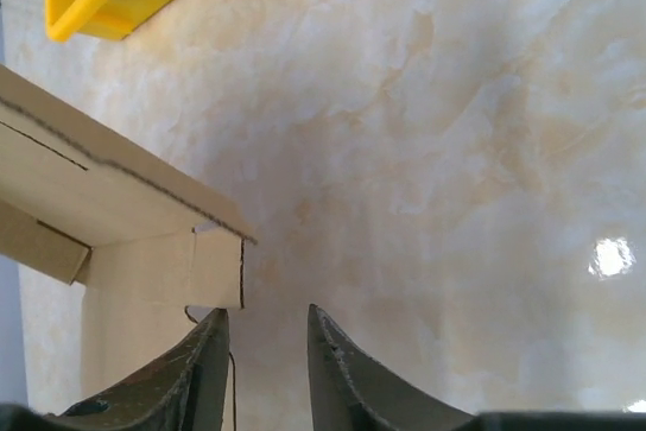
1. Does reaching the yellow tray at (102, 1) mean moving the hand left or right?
left
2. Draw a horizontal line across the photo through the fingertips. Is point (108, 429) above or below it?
below
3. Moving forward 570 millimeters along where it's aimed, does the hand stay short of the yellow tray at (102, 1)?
no
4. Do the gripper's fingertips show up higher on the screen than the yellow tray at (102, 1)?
no
